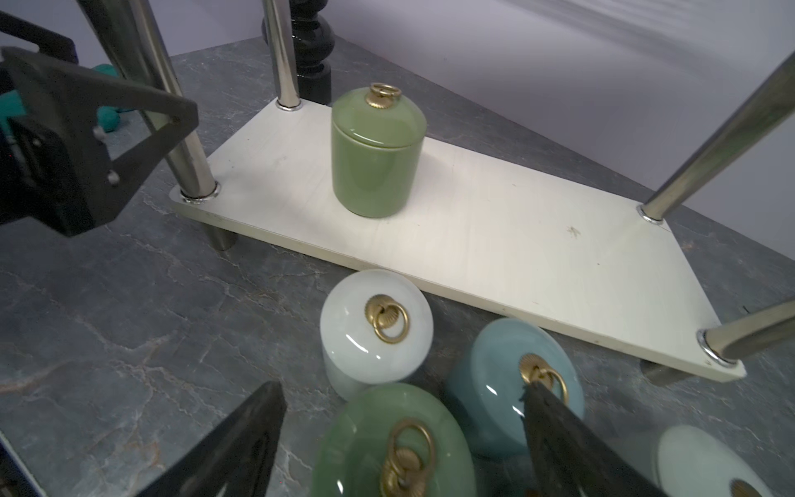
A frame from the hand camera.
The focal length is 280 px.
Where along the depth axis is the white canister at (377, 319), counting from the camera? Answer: 17.1 centimeters
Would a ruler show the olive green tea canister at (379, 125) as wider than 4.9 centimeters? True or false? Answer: True
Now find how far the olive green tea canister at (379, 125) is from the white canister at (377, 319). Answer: 12.6 centimeters
